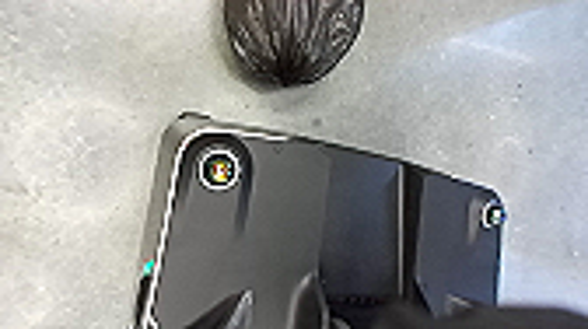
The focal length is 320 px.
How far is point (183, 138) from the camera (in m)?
0.418
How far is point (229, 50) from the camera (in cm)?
70.3
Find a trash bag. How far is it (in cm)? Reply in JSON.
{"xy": [288, 40], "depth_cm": 56.5}
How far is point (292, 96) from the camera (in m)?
0.763
